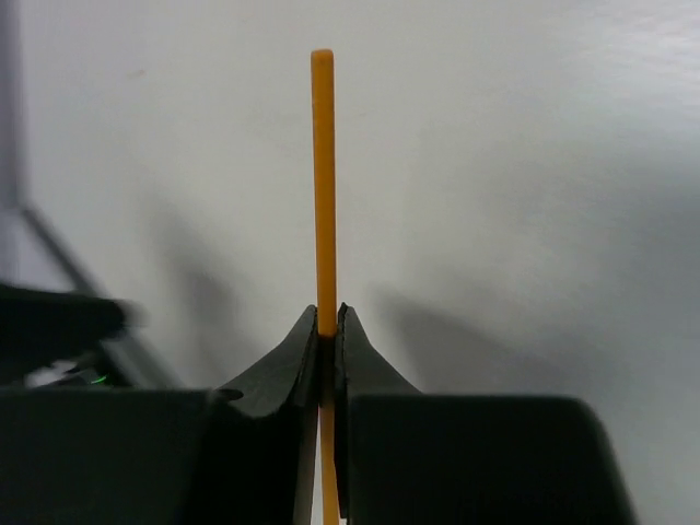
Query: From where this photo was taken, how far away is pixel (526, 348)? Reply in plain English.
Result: About 158 millimeters.
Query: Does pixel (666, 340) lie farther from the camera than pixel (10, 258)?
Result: No.
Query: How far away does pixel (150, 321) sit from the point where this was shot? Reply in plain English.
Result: The depth is 335 millimeters.
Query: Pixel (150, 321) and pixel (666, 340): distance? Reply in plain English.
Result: My estimate is 327 millimeters.
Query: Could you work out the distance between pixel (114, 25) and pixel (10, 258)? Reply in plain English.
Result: Roughly 403 millimeters.
